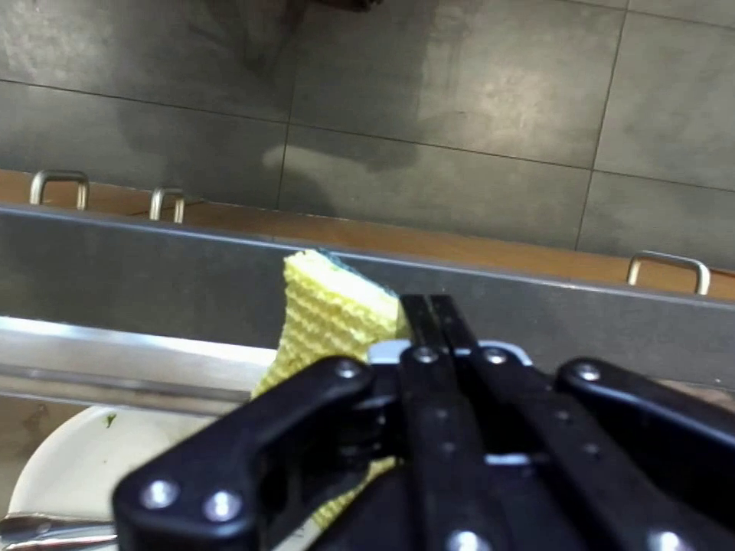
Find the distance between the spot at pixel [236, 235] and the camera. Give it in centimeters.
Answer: Maybe 24.6 centimeters.
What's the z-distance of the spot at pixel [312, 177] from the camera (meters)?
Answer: I'd say 1.098 meters.
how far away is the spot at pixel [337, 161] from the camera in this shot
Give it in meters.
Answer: I'd say 1.099 meters.
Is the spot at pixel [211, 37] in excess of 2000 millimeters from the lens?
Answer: No.
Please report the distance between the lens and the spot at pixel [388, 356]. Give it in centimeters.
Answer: Roughly 13.7 centimeters from the viewpoint.
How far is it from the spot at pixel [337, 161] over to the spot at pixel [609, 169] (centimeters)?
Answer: Straight line: 55.0 centimeters.
